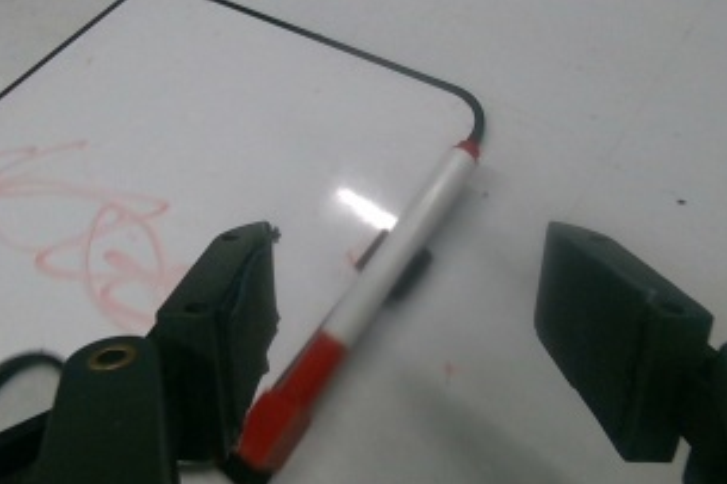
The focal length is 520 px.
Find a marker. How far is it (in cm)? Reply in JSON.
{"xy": [277, 420], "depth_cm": 13.7}
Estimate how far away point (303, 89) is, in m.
0.208
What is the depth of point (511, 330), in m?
0.149
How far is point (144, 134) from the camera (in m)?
0.210
